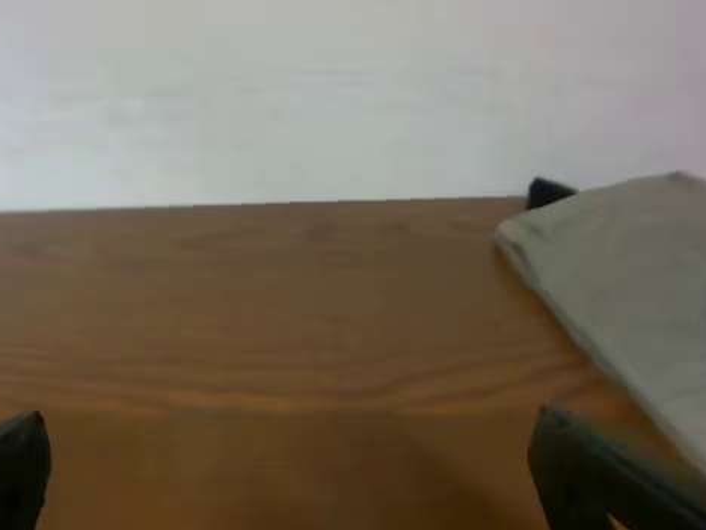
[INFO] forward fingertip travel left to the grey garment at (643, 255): 29.4 cm
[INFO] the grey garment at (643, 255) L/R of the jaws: right
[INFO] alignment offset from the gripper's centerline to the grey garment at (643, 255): 28.9 cm to the right, then 8.2 cm down
